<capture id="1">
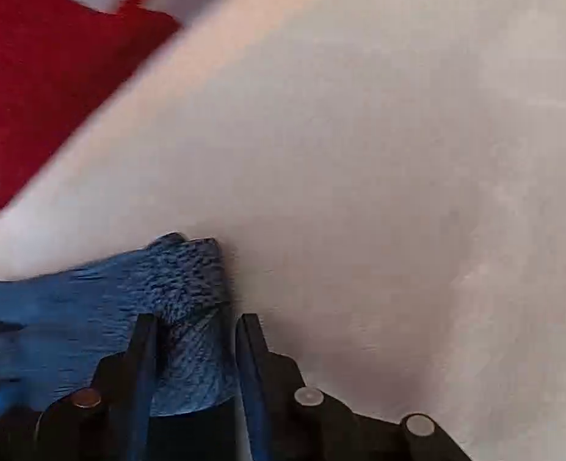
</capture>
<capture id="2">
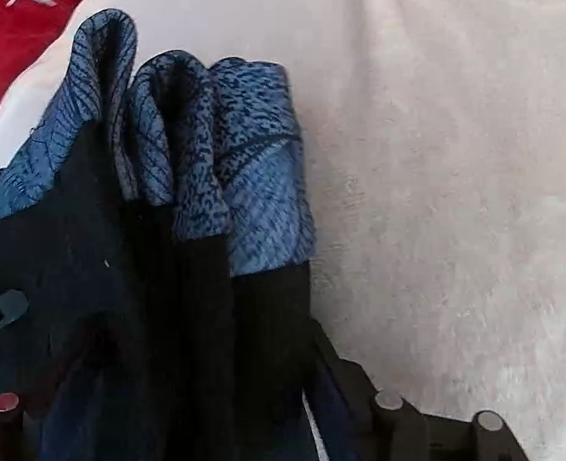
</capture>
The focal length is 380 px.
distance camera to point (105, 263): 7.6 centimeters.
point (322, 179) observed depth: 12.5 centimeters.
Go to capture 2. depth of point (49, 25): 31.8 centimeters.
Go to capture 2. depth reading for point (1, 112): 45.0 centimeters.
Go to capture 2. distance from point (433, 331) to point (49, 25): 45.2 centimeters.
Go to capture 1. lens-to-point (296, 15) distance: 12.2 centimeters.
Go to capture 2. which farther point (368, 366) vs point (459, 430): Point (368, 366).
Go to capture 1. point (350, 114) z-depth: 11.5 centimeters.
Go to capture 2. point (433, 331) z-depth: 10.0 centimeters.
